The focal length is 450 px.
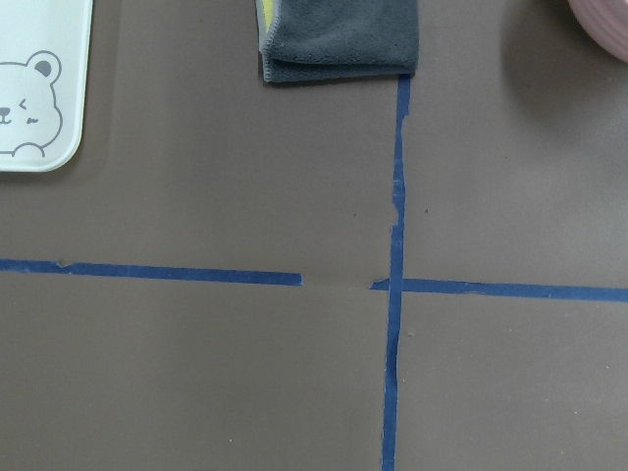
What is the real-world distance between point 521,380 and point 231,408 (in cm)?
21.9

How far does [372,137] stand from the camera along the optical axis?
0.357 m

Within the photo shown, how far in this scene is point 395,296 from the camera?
1.136 feet

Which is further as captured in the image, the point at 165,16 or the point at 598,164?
the point at 165,16

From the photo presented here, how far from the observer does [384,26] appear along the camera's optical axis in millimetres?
352

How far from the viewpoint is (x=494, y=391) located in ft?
1.104

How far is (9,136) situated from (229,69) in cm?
19.1

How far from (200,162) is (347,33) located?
15.3 centimetres

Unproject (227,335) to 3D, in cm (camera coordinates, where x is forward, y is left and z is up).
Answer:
(35.3, 6.8, -7.9)

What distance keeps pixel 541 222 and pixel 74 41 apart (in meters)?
0.403

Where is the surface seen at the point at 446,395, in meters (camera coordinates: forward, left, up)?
(0.338, -0.098, -0.121)

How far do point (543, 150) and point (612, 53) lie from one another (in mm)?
81

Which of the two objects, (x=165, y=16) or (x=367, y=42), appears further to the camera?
(x=165, y=16)

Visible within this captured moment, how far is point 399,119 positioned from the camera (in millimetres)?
357

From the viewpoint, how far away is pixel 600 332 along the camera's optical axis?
1.099 ft

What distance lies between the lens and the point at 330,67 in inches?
14.01

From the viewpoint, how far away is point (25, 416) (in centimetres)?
35.8

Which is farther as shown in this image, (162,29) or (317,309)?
(162,29)

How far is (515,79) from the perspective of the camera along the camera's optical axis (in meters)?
0.353

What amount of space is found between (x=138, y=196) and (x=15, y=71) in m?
0.154

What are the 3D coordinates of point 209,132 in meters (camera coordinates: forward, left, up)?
(0.366, 0.085, 0.082)
